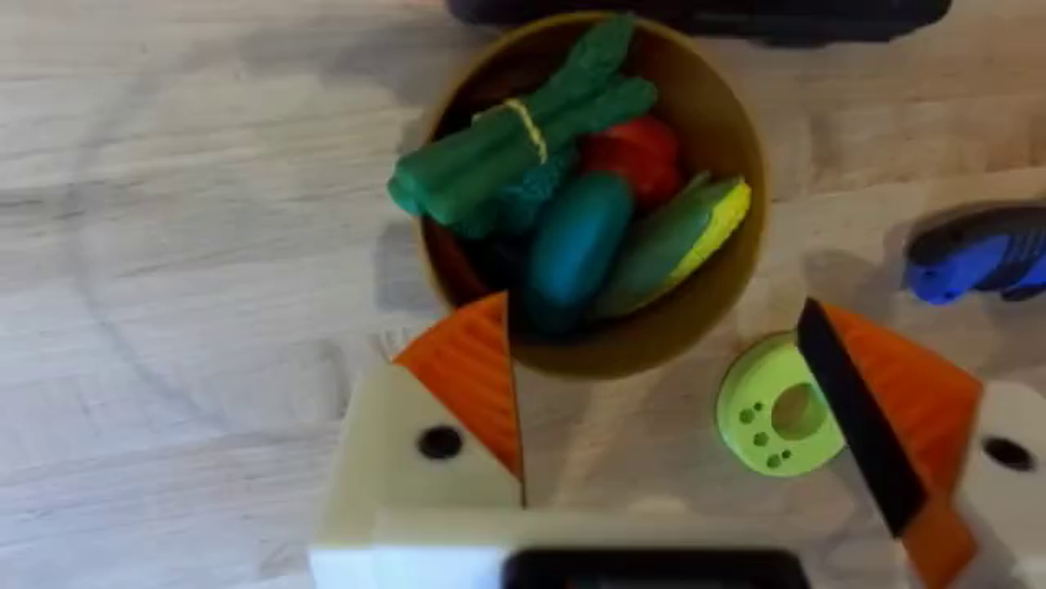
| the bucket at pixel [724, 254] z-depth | 10 in |
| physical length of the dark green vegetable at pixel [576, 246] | 3 in |
